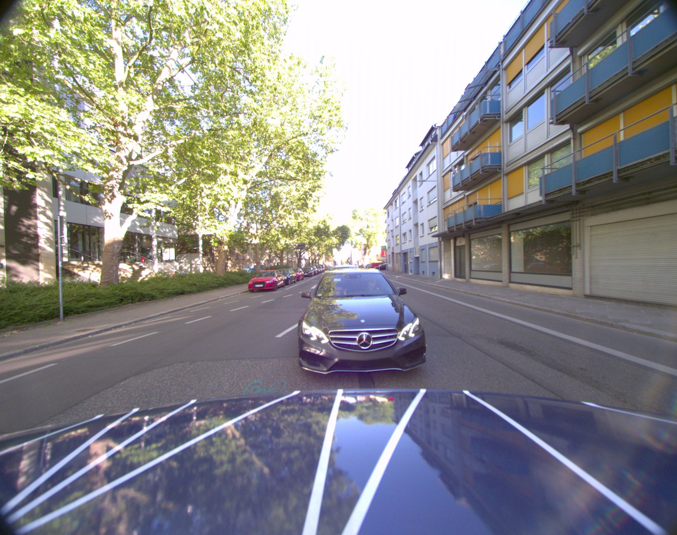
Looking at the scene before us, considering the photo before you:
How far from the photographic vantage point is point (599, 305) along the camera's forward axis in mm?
8157

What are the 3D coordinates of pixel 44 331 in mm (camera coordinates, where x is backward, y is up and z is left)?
(-7030, -1799, 8345)

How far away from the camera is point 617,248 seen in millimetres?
7711

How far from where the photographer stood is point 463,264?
17792 mm

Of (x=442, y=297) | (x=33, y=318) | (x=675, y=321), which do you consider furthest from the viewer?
(x=442, y=297)

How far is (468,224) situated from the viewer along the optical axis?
14.1 meters

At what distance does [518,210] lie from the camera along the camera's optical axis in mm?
10586

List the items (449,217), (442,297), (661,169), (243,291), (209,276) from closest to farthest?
(661,169), (442,297), (243,291), (209,276), (449,217)

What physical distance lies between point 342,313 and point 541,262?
1900 centimetres

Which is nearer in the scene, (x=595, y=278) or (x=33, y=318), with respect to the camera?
(x=33, y=318)

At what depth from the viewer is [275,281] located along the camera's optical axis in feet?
54.4

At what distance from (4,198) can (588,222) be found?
2579 cm

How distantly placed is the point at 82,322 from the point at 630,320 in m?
15.9

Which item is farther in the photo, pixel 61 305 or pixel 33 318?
pixel 61 305

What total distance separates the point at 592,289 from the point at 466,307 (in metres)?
4.23

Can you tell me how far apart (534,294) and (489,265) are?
593 cm

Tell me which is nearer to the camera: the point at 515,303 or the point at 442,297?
the point at 515,303

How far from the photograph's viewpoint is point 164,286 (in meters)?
12.8

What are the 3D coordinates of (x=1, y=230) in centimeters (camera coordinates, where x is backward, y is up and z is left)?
(-1214, 181, 1649)

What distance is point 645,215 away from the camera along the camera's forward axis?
6964mm

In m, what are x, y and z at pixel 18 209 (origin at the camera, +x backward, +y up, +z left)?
(-12.85, 3.01, 16.58)

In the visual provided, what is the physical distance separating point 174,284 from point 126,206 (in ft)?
15.3

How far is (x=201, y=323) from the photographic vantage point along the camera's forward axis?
7879mm
